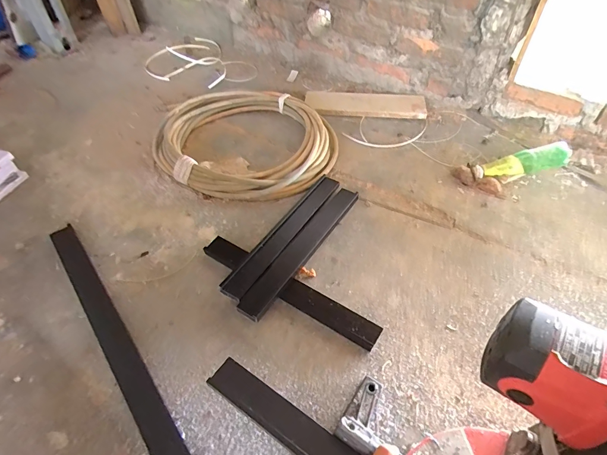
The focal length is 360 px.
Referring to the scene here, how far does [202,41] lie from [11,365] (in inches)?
44.71

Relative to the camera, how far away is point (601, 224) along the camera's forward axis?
2.556 feet

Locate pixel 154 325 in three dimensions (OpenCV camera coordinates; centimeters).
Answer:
(-26.3, 17.4, 64.0)

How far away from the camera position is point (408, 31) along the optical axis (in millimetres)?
994

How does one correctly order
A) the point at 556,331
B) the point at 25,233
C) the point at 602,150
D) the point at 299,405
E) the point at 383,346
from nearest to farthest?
1. the point at 556,331
2. the point at 299,405
3. the point at 383,346
4. the point at 25,233
5. the point at 602,150

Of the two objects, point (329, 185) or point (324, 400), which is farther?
point (329, 185)

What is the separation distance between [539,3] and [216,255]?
91.9cm

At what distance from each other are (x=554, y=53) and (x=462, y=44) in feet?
0.73

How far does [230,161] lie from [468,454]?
0.74 meters

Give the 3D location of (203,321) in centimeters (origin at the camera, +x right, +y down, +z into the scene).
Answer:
(-17.8, 16.7, 64.1)

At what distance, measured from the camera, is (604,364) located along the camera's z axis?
0.33m

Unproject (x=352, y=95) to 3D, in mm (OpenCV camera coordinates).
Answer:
(142, -384, 1055)

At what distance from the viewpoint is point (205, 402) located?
1.841 ft

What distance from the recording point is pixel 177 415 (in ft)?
1.79

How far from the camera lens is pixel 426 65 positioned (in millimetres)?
1028

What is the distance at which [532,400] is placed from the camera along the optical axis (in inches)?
13.48

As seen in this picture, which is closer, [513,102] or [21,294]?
[21,294]

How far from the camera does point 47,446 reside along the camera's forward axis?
512 mm

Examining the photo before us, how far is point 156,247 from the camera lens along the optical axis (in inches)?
29.66

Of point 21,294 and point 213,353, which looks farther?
point 21,294

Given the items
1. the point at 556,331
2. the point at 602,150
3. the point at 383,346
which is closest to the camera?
the point at 556,331

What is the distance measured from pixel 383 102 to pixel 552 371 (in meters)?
0.85

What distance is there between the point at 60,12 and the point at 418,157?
1.10m
